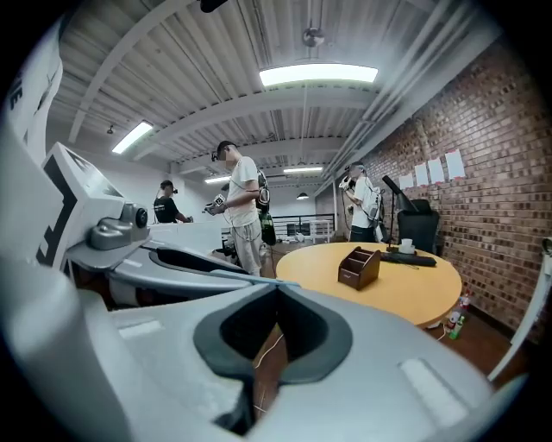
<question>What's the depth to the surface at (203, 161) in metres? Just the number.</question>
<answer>3.46</answer>
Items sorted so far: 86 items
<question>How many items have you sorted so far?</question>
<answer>86 items</answer>
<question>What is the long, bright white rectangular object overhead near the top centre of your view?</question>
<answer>A ceiling light</answer>
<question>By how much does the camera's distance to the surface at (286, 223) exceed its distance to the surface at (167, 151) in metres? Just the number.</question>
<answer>2.03</answer>
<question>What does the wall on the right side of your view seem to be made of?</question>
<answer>It seems to be made of bricks.</answer>
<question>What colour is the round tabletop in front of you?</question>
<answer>Yellowish-orange</answer>
